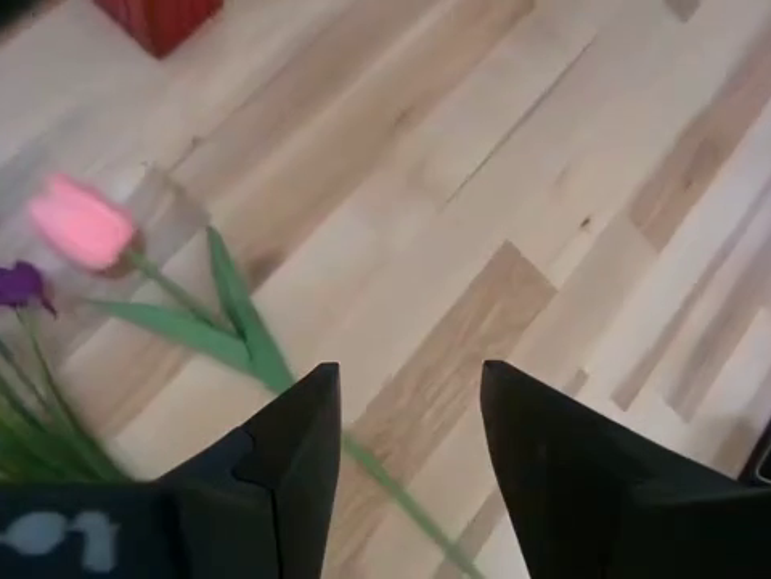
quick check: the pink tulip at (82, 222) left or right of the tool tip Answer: left
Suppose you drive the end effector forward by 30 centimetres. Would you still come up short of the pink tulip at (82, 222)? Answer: no
